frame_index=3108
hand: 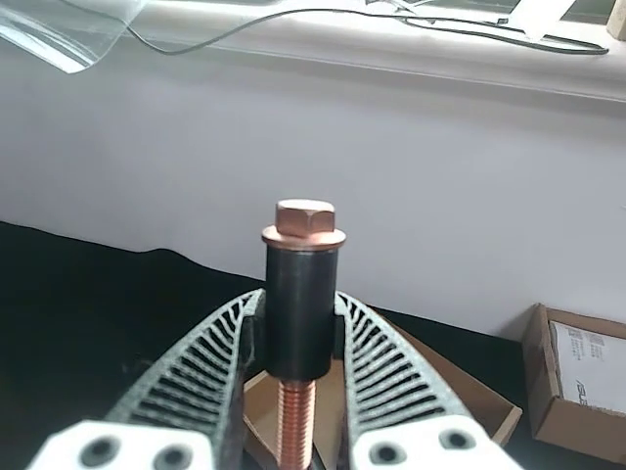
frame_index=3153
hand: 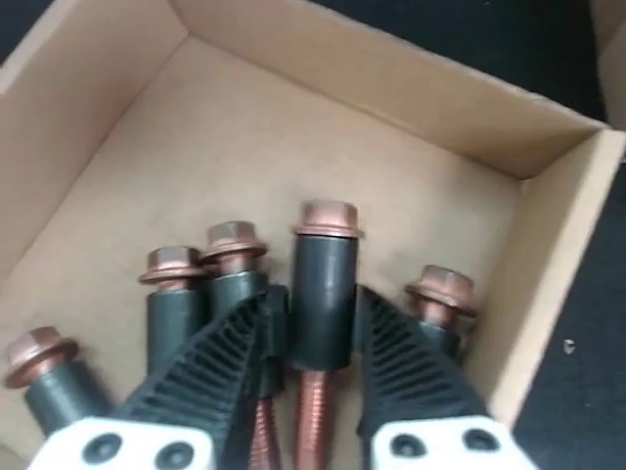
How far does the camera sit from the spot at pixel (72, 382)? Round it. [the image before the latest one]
roughly 40 cm

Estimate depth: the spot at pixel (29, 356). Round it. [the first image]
roughly 42 cm

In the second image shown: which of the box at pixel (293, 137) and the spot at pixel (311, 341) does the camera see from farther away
the box at pixel (293, 137)

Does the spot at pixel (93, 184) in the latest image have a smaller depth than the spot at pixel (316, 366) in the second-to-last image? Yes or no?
no

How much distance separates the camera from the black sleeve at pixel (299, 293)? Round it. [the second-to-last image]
roughly 12 cm

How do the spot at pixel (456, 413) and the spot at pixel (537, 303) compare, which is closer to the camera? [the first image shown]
the spot at pixel (456, 413)

